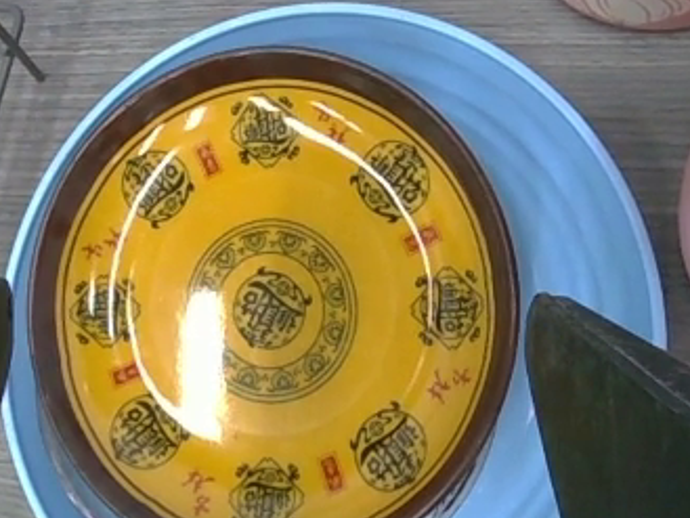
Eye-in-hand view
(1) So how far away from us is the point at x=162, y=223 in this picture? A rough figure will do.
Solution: 11 inches
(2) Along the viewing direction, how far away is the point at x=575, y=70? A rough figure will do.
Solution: 11 inches
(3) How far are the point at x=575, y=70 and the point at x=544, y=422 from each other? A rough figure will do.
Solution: 7 inches
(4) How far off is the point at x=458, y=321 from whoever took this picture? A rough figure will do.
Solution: 10 inches
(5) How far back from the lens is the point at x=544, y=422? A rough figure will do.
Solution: 6 inches
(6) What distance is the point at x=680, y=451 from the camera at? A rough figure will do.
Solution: 4 inches
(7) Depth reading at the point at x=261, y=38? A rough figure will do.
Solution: 11 inches
